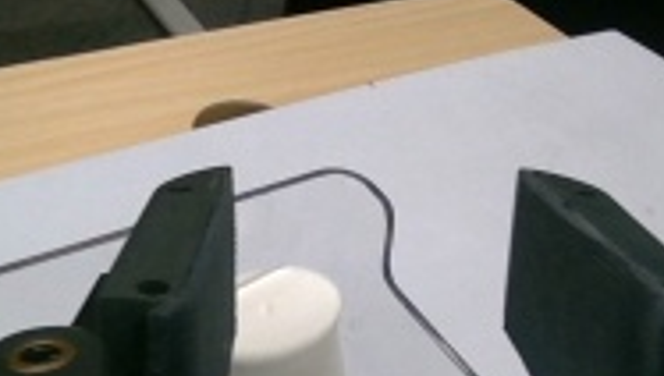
**Question:** Which has the larger distance to the camera, the spot at pixel (118, 101) or the spot at pixel (165, 161)? Tell me briefly.
**Answer:** The spot at pixel (118, 101) is the farther one.

**Question:** Seen from the camera, which is farther off, the spot at pixel (239, 157) or the spot at pixel (271, 69)? Tell me briefly.
**Answer:** The spot at pixel (271, 69) sits farther back.

**Question:** What depth would a depth sensor at the camera report for the spot at pixel (335, 179)? Tell me briefly.
**Answer:** 14.5 centimeters, roughly.

**Question:** For the spot at pixel (385, 15) and the spot at pixel (278, 242), whose distance to the camera is larger? Tell me briefly.
**Answer:** It's the spot at pixel (385, 15).

**Question:** Measure the straight-line distance from the spot at pixel (165, 161) to the spot at pixel (278, 242). Tell me briefly.
**Answer:** The distance is about 15.9 centimeters.

